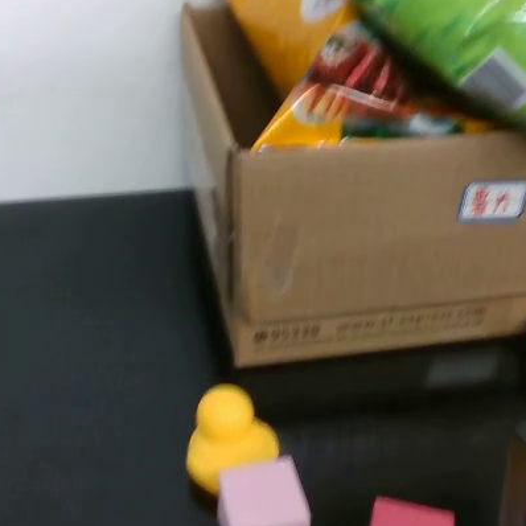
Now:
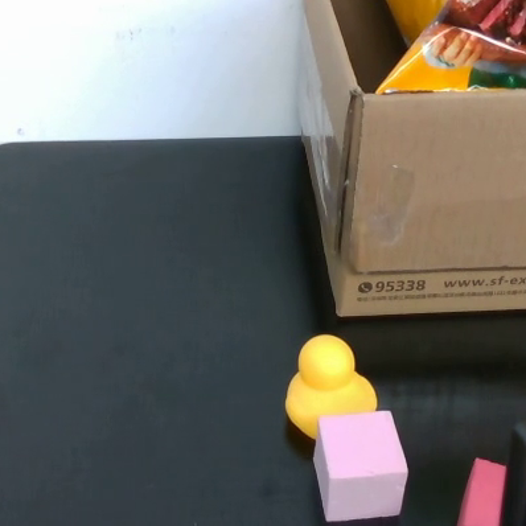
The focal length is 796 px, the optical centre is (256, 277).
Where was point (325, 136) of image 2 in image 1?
[210, 192]
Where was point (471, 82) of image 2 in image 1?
[343, 135]
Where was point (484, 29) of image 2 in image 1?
[350, 85]
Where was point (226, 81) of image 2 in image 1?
[115, 138]
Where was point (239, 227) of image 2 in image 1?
[136, 284]
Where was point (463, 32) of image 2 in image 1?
[330, 89]
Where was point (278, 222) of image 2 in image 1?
[174, 276]
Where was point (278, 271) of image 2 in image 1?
[176, 326]
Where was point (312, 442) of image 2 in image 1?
[214, 497]
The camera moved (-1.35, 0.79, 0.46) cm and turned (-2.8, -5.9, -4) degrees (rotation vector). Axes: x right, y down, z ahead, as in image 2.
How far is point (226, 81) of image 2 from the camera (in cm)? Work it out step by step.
In image 1: (115, 138)
Lens distortion: small
Without the rotation = (115, 138) rotated by (2.8, 5.9, 4) degrees = (209, 93)
Parallax in x = 209 - 226 = -17 px
Pixels from centre = 209 - 256 = -47 px
Depth = (focal length × move right - pixels from centre × move ahead) / parallax = (796 × (-1.35) - (-47) × 0.46) / (-17) = (-1074.6 - (-21.62)) / (-17) = -1052.98 / (-17) = 61.9 cm
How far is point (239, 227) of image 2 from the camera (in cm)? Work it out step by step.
In image 1: (136, 284)
Lens distortion: small
Without the rotation = (136, 284) rotated by (2.8, 5.9, 4) degrees = (220, 240)
Parallax in x = 220 - 239 = -19 px
Pixels from centre = 220 - 256 = -36 px
Depth = (focal length × move right - pixels from centre × move ahead) / parallax = (796 × (-1.35) - (-36) × 0.46) / (-19) = (-1074.6 - (-16.56)) / (-19) = -1058.04 / (-19) = 55.7 cm
